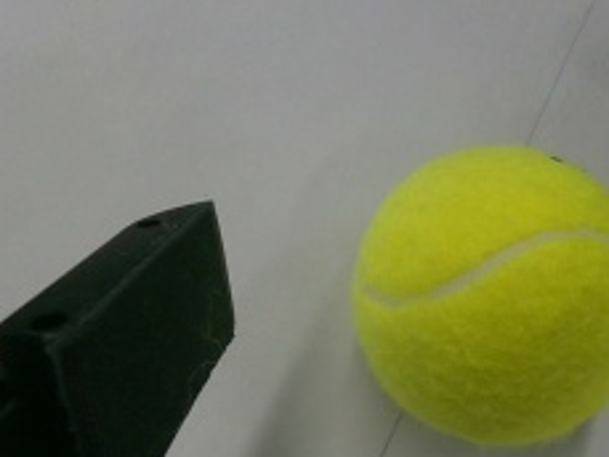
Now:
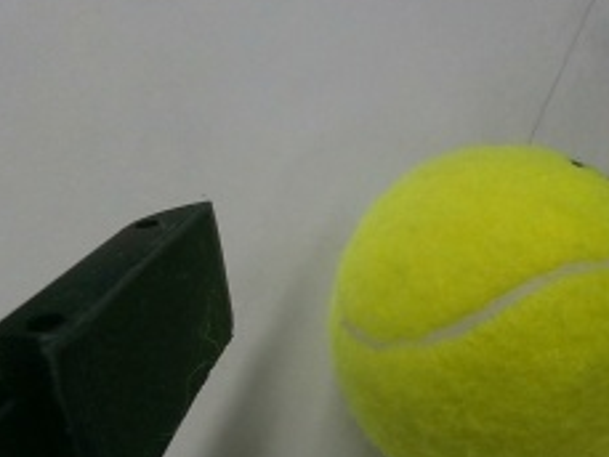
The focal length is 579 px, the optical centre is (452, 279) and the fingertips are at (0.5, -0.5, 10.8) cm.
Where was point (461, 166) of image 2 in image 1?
[461, 160]
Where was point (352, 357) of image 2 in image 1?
[373, 315]
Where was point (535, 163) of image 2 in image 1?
[522, 157]
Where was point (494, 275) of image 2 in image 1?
[486, 241]
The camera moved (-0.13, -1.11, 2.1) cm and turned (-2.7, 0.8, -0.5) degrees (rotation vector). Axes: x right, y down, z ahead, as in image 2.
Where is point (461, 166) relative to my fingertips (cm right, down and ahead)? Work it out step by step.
Same point in image 1: (461, 160)
Lens distortion: small
Corrected for the turn = (461, 160) rotated by (2.7, -0.8, 0.5) degrees = (454, 131)
Disparity in y = 131 − 166 = -35 px
Pixels from centre = 131 − 279 = -148 px
Depth = (focal length × move down − pixels from centre × move ahead) / disparity = (579 × (-1.11) − (-148) × 2.1) / (-35) = (-642.69 − (-310.8)) / (-35) = -331.89 / (-35) = 9.5 cm
Right of the camera = (x − centre x) × depth / focal length = (461 − 452) × 9.5 / 579 = 0.1 cm
Down from the camera = (y − centre y) × depth / focal length = (166 − 279) × 9.5 / 579 = -1.9 cm
From the fingertips = (right, down, depth) − fingertips = (0.1, -1.9, 9.5) − (0.5, -0.5, 10.8) = (-0.4, -1.4, -1.3) cm
Would closing now pinch that exact spot? maybe
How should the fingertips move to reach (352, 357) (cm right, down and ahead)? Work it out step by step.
Same point in image 1: (373, 315)
Lens distortion: small
Corrected for the turn = (373, 315) rotated by (2.7, -0.8, 0.5) degrees = (365, 287)
Disparity in y = 287 − 357 = -70 px
Pixels from centre = 287 − 279 = 8 px
Depth = (focal length × move down − pixels from centre × move ahead) / disparity = (579 × (-1.11) − 8 × 2.1) / (-70) = (-642.69 − 16.8) / (-70) = -659.49 / (-70) = 9.4 cm
Right of the camera = (x − centre x) × depth / focal length = (352 − 452) × 9.4 / 579 = -1.6 cm
Down from the camera = (y − centre y) × depth / focal length = (357 − 279) × 9.4 / 579 = 1.3 cm
From the fingertips = (right, down, depth) − fingertips = (-1.6, 1.3, 9.4) − (0.5, -0.5, 10.8) = (-2.1, 1.8, -1.4) cm
Would closing now pinch that exact spot? maybe
